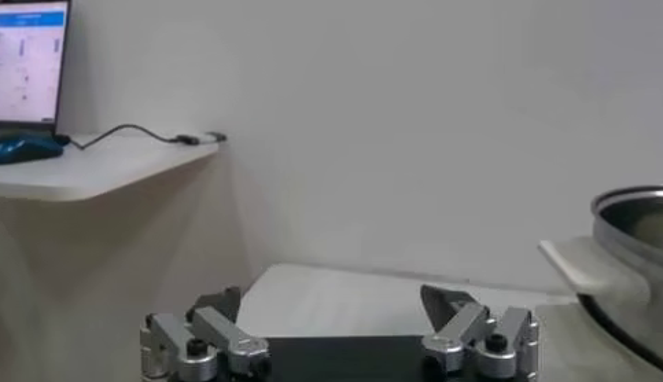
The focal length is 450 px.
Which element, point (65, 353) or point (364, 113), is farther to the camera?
point (65, 353)

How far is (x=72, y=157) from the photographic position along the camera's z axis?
600mm

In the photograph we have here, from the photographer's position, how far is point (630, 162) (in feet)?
2.075

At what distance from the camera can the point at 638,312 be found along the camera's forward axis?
0.303 metres

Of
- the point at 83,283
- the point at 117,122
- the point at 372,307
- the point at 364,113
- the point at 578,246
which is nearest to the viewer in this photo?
the point at 578,246

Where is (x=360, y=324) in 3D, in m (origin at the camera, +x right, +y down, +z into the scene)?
(0.037, 0.177, 0.601)

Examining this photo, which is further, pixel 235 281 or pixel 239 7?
pixel 235 281

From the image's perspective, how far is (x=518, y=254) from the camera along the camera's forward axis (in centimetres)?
69.8

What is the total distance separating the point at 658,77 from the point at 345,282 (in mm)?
511

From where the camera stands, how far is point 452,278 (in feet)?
2.394

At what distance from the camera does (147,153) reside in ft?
2.105

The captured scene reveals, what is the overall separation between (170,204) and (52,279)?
0.351m

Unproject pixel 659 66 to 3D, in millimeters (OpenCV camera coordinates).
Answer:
(424, -161, 599)

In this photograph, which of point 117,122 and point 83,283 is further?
point 83,283

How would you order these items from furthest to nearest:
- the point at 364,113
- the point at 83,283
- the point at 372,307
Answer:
1. the point at 83,283
2. the point at 364,113
3. the point at 372,307

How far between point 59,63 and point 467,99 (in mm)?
682

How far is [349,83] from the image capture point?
0.701 m

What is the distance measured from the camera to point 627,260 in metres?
0.311

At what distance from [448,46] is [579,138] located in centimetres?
22.3

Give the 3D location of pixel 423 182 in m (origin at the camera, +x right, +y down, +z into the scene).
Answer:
(0.141, -0.014, 0.708)

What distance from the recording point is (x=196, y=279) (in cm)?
84.4

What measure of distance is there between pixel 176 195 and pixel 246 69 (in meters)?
0.266

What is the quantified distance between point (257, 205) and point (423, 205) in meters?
0.281
